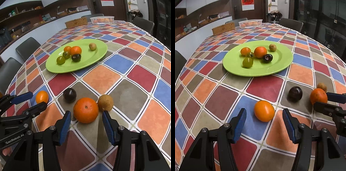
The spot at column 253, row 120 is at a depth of 12.9cm.
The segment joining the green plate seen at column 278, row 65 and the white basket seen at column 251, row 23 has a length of 73.2cm.
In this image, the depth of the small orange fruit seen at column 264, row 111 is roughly 11.4cm.
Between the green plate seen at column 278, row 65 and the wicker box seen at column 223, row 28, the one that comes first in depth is the green plate.
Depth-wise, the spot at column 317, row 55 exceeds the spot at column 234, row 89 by 9.1cm.
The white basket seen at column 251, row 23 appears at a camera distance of 63.2cm.
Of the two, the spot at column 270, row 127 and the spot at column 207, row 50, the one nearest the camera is the spot at column 270, row 127.
